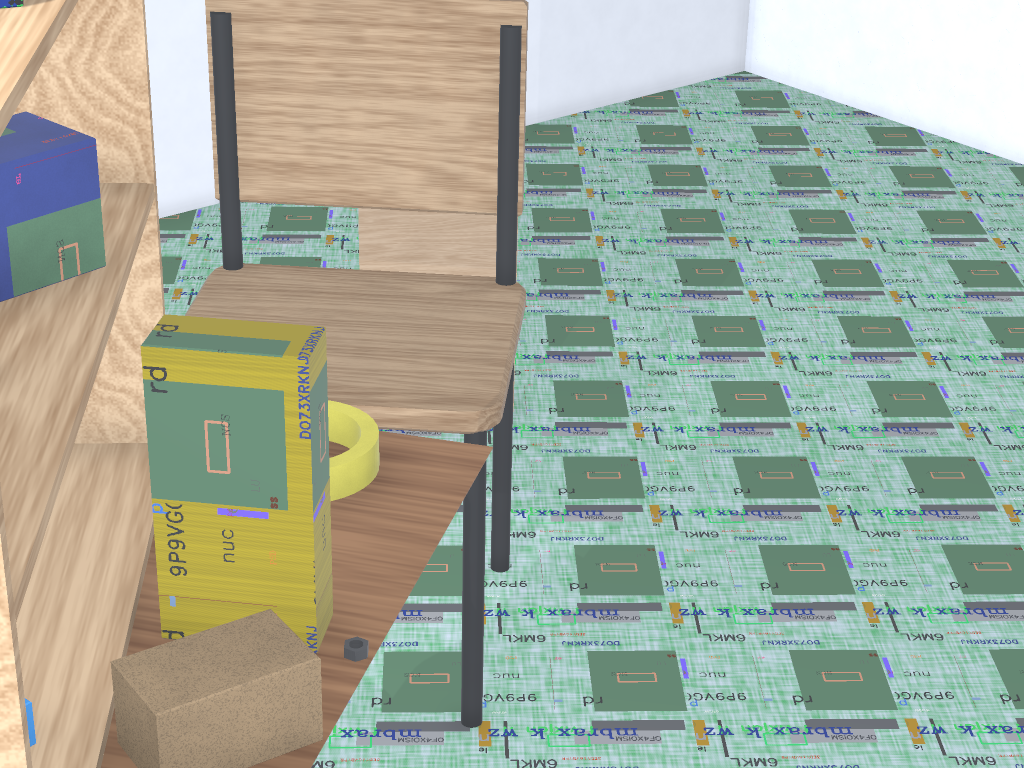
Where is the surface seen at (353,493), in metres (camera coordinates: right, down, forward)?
(-0.100, 0.069, 1.208)

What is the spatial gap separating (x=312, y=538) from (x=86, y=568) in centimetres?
16.8

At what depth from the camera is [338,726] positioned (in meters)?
2.48

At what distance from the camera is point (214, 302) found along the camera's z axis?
8.364 ft

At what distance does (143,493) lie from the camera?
1.19 m

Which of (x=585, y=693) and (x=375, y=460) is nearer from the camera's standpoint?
(x=375, y=460)

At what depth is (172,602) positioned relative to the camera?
104.8cm

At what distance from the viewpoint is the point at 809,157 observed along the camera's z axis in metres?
4.48

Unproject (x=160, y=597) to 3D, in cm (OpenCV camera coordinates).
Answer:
(-19.2, 11.7, 104.7)

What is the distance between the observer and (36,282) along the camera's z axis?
1016 mm

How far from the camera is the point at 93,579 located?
1096 mm

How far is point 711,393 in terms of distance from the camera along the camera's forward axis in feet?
11.04

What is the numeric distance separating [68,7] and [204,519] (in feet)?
0.94

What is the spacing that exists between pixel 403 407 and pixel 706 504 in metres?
0.86

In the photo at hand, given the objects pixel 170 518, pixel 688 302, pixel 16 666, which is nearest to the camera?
pixel 16 666

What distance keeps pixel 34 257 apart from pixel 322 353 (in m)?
0.16

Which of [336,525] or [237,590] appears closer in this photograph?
[237,590]
